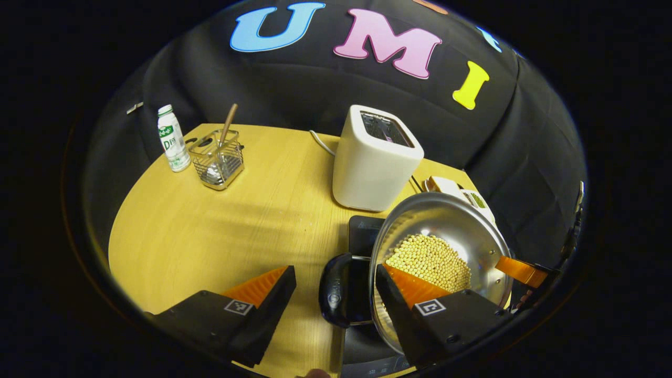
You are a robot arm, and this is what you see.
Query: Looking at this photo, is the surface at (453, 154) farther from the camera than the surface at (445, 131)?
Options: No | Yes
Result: Yes
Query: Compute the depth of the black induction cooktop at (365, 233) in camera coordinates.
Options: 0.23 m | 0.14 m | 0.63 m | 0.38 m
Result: 0.23 m
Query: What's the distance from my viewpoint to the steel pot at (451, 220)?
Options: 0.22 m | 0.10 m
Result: 0.22 m
